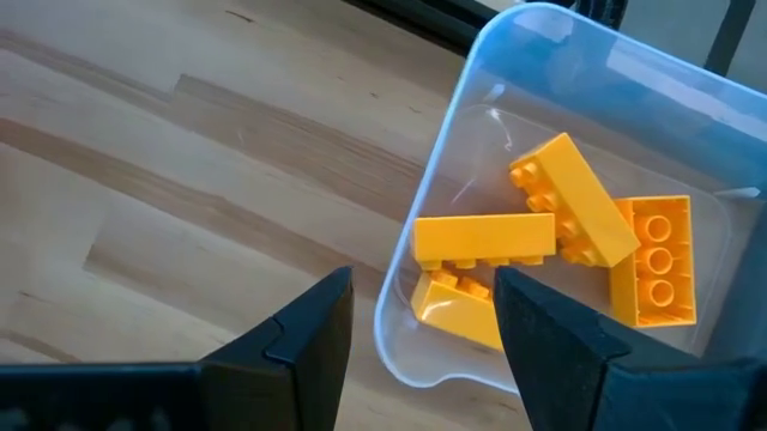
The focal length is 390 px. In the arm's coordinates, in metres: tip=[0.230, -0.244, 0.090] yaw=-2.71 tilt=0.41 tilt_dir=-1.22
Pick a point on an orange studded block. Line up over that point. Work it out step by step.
Orange studded block: at (451, 303)
Where the gripper would land: (404, 261)
Offset right in the picture ≈ 0.019 m
Offset up in the picture ≈ -0.018 m
Picture right, in the arm's axes = (cos(yaw), sin(yaw)) = (cos(-2.71), sin(-2.71)) = (-0.908, -0.418)
Picture up, in the arm's axes = (-sin(yaw), cos(yaw)) = (0.418, -0.908)
Move = offset right × picture right + offset up × picture up = 0.019 × (-0.908, -0.418) + (-0.018) × (0.418, -0.908) = (-0.025, 0.008) m
New position = tip + move = (0.230, -0.244) + (-0.025, 0.008) = (0.205, -0.236) m
Distance to move = √((-0.025)² + 0.008²) = 0.026 m
Lined up before moving (within 0.02 m)? 0.026 ≥ 0.02, so no
